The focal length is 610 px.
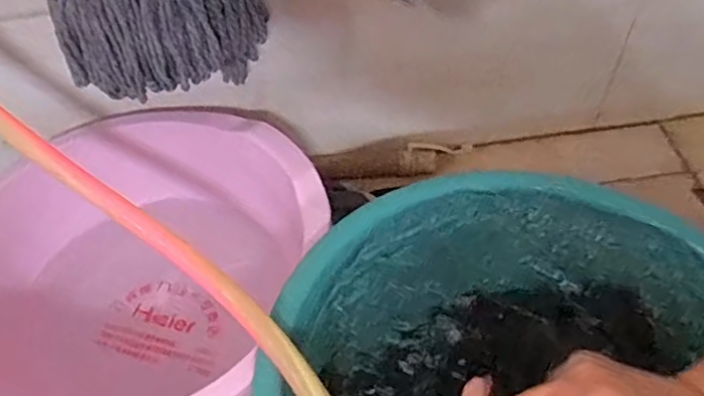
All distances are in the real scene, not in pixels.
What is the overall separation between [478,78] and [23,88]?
1.840ft

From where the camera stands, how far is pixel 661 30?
0.831 meters

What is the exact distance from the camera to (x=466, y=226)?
0.573 metres

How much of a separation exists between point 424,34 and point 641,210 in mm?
316

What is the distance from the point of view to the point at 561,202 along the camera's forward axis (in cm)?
58.6

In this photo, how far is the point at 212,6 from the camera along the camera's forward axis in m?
0.554

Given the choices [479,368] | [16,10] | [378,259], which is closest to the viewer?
[479,368]

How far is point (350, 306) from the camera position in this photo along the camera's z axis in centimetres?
52.2

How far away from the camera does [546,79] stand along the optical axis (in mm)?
850

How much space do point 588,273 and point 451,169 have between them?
0.345 metres

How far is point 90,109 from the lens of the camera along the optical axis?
731 millimetres

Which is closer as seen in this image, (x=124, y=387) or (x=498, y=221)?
(x=498, y=221)

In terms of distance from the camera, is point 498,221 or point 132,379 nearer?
point 498,221

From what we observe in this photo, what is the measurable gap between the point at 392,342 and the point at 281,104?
14.78 inches

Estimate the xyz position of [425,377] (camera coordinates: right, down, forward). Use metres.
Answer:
(0.059, 0.145, 0.491)

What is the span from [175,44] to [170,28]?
0.016m

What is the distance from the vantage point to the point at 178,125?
2.249ft

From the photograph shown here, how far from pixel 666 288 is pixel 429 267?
0.196 metres

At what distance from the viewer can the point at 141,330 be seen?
0.683 m

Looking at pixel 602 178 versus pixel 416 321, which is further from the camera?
pixel 602 178

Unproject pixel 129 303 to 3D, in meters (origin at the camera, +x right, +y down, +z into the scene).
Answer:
(-0.267, 0.125, 0.703)

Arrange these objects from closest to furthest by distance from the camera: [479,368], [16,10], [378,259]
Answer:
1. [479,368]
2. [378,259]
3. [16,10]

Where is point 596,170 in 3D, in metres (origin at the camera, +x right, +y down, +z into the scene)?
(0.335, -0.037, 0.873)
